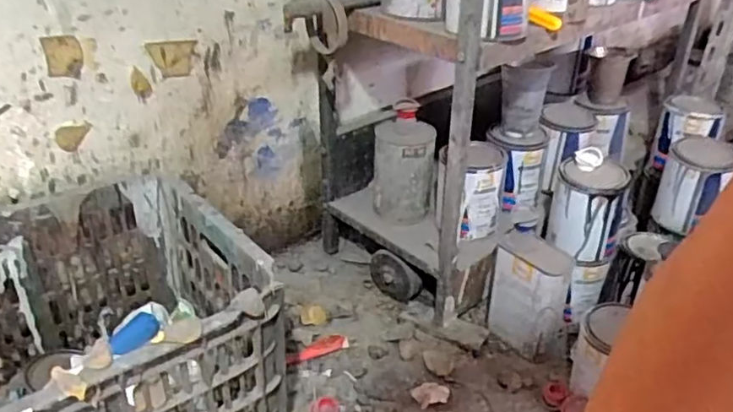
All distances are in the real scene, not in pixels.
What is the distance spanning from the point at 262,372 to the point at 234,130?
0.46 metres

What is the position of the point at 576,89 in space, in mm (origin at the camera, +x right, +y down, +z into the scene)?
(428, -237, 1269)

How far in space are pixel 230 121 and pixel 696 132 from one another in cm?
83.8

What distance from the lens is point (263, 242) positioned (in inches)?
46.00

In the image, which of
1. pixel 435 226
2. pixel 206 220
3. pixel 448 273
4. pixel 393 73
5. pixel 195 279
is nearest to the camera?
pixel 206 220

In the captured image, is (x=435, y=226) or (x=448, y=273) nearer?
(x=448, y=273)

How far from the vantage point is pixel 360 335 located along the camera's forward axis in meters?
1.01

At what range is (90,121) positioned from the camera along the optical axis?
2.811 ft

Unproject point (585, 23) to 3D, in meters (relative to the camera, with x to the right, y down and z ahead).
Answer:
(0.323, -0.270, 0.919)

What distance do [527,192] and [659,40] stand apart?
1.26 meters

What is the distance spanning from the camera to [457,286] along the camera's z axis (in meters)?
0.97

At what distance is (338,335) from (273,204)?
0.27 meters

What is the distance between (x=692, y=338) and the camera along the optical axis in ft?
0.86

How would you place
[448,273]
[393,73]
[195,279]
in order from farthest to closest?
[393,73]
[448,273]
[195,279]

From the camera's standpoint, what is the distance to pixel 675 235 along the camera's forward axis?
1.06 m

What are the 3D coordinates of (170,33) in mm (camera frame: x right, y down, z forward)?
(-264, -233, 868)

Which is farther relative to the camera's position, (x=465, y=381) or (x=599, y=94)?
(x=599, y=94)

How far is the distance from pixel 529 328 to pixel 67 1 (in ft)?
2.49

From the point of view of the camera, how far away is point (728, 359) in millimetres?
253

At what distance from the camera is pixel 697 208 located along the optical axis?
3.327 ft

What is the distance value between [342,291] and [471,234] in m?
0.25

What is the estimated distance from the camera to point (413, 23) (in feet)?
2.86

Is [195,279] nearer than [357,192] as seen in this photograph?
Yes
